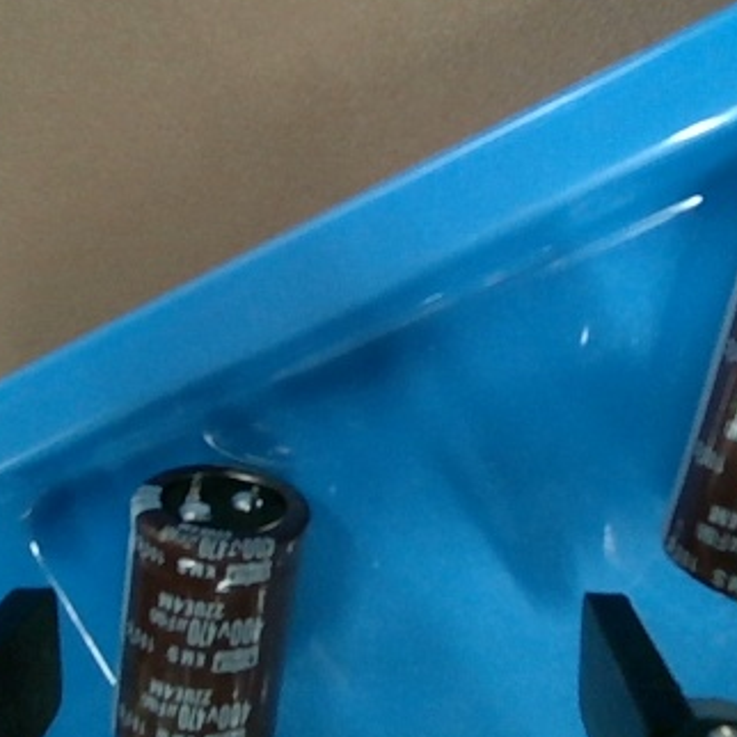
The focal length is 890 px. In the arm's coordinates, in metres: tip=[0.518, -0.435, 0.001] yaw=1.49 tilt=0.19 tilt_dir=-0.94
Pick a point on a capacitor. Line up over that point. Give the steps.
Capacitor: pixel (211, 621)
Spot straight below the gripper: (325, 625)
Offset right in the image ≈ -0.013 m
Offset up in the image ≈ 0.017 m
Image right, in the arm's axes = (cos(yaw), sin(yaw)) = (cos(1.49), sin(1.49)) = (0.081, 0.997)
Image up, in the arm's axes = (-sin(yaw), cos(yaw)) = (-0.997, 0.081)
Move = offset right × image right + offset up × image up = -0.013 × (0.081, 0.997) + 0.017 × (-0.997, 0.081) = (-0.018, -0.012) m
Goal = tip + move = (0.518, -0.435) + (-0.018, -0.012) = (0.500, -0.447) m
Length of the move = √((-0.018)² + (-0.012)²) = 0.022 m
Lined up to begin with (within 0.02 m)? 0.022 ≥ 0.02, so no
